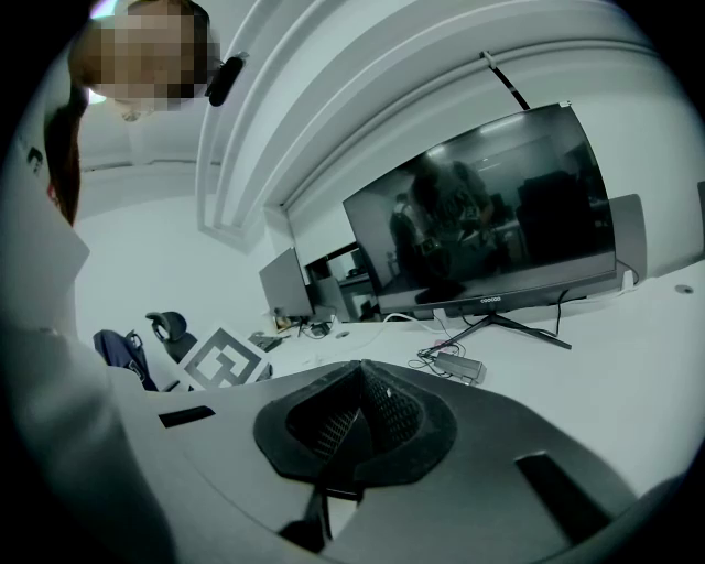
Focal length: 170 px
### depth of the surface at (384, 275)
18.1 inches

### depth of the surface at (278, 144)
34.1 inches

### depth of the surface at (496, 225)
10.3 inches

### depth of the surface at (397, 129)
25.8 inches

### depth of the surface at (356, 290)
47.3 inches

### depth of the surface at (359, 391)
3.8 inches

